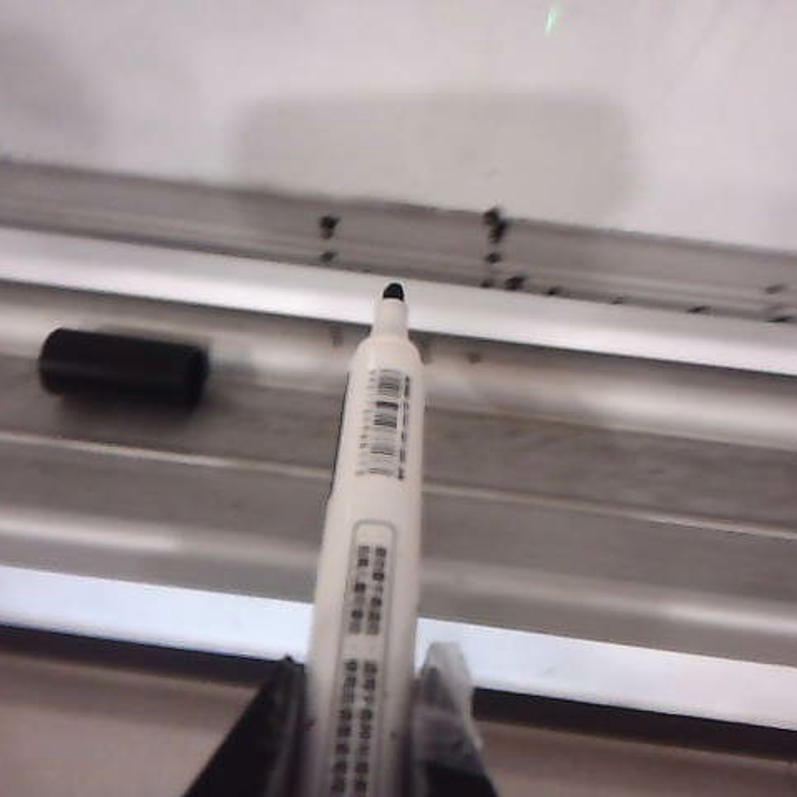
**Question:** Could you estimate how far the long silver-grey metal tray @ (575, 482) is from the camera?
**Answer:** Approx. 0.161 meters.

**Question:** Looking at the loose black cap, how wide is it?
**Answer:** Approx. 0.015 meters.

**Question:** How do the marker and the whiteboard tray @ (674, 500) compare, which is closer to the camera?
**Answer:** The marker.

